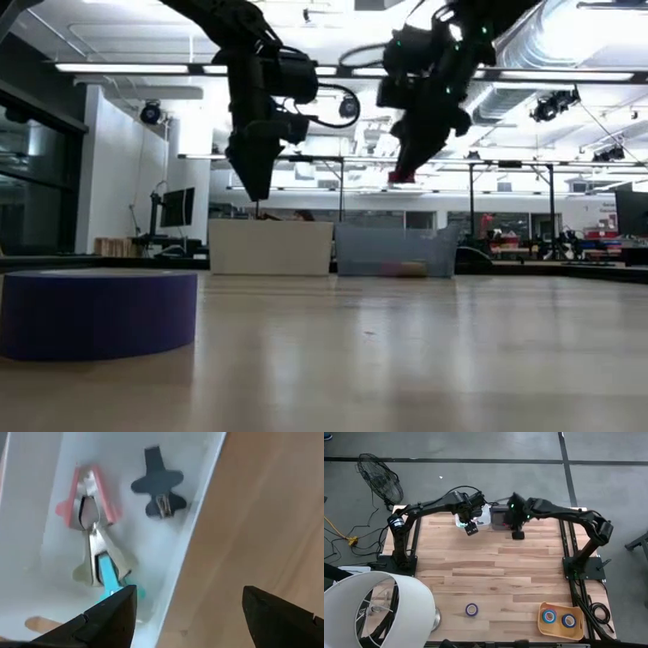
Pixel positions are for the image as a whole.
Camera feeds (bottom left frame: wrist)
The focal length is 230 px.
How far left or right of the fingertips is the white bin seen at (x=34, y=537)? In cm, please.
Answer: left 13.1
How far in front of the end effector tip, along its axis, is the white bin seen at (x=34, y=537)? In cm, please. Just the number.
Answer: 10.2
